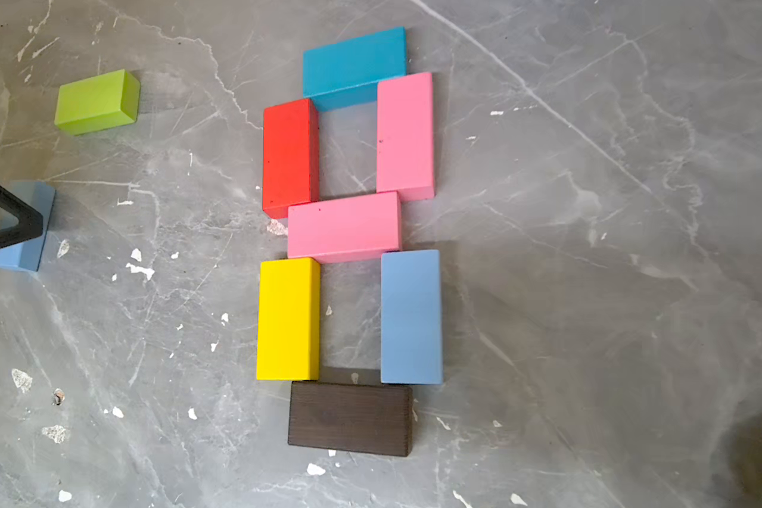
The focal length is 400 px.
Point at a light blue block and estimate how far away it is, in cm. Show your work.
Position in the image: (410, 270)
Endpoints: (411, 251), (411, 383)
Span in pixels = 383 - 251 = 132 px
Real span ≈ 5.9 cm
Distance = focal length · real span / span in pixels = 400 · 5.9 / 132 = 17.9 cm
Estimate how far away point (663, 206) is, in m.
0.182
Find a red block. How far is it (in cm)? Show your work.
Position in the image: (288, 121)
Endpoints: (290, 102), (290, 205)
Span in pixels = 205 - 102 = 103 px
Real span ≈ 5.7 cm
Distance = focal length · real span / span in pixels = 400 · 5.7 / 103 = 22.1 cm
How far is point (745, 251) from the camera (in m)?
0.170
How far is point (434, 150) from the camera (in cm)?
21.7
